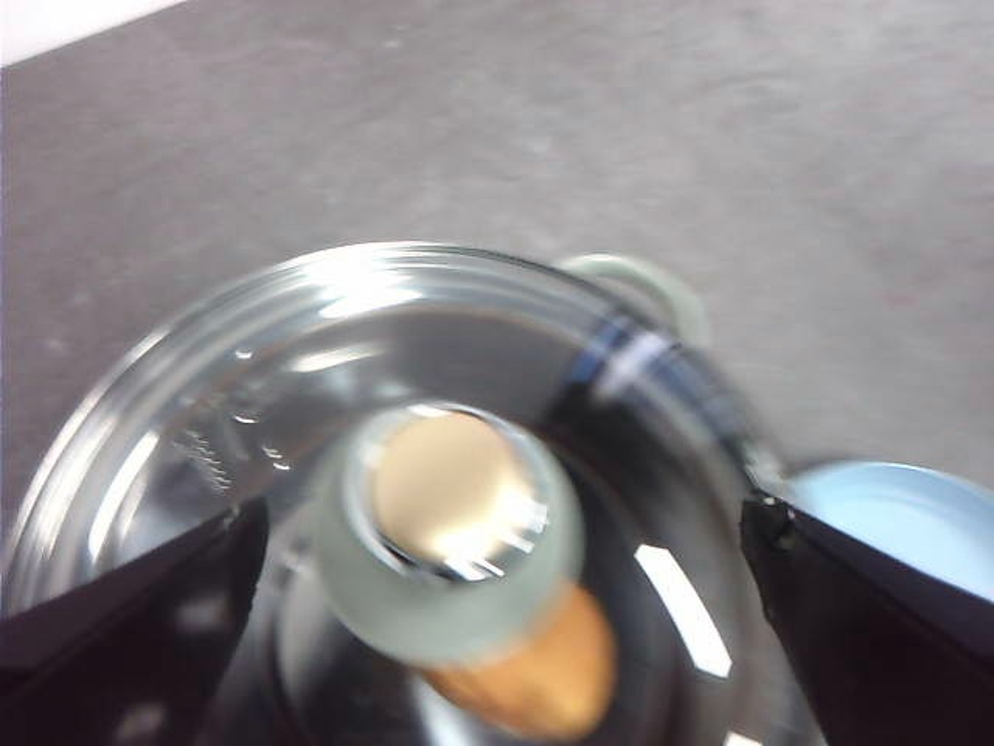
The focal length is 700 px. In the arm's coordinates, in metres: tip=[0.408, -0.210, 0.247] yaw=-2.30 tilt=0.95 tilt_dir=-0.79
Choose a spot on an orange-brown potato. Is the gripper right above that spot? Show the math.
Orange-brown potato: pixel (535, 683)
Going straight down, the gripper lands at: (488, 612)
Offset right in the image ≈ 0.020 m
Offset up in the image ≈ -0.005 m
Image right, in the arm's axes = (cos(yaw), sin(yaw)) = (cos(-2.30), sin(-2.30)) = (-0.666, -0.746)
Image up, in the arm's axes = (-sin(yaw), cos(yaw)) = (0.746, -0.666)
Move = offset right × image right + offset up × image up = 0.020 × (-0.666, -0.746) + (-0.005) × (0.746, -0.666) = (-0.017, -0.012) m
Target = tip + move = (0.408, -0.210) + (-0.017, -0.012) = (0.391, -0.222) m
Distance to move = √((-0.017)² + (-0.012)²) = 0.021 m
Lined up (within 0.02 m)? 0.021 ≥ 0.02, so no
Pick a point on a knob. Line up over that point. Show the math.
Knob: pixel (452, 522)
Going straight down, the gripper lands at: (488, 612)
Offset right in the image ≈ -0.011 m
Offset up in the image ≈ 0.014 m
Image right, in the arm's axes = (cos(yaw), sin(yaw)) = (cos(-2.30), sin(-2.30)) = (-0.666, -0.746)
Image up, in the arm's axes = (-sin(yaw), cos(yaw)) = (0.746, -0.666)
Move = offset right × image right + offset up × image up = -0.011 × (-0.666, -0.746) + 0.014 × (0.746, -0.666) = (0.018, -0.001) m
Target = tip + move = (0.408, -0.210) + (0.018, -0.001) = (0.426, -0.211) m
Distance to move = √(0.018² + (-0.001)²) = 0.018 m
Lined up before moving (within 0.02 m)? 0.018 < 0.02, so yes
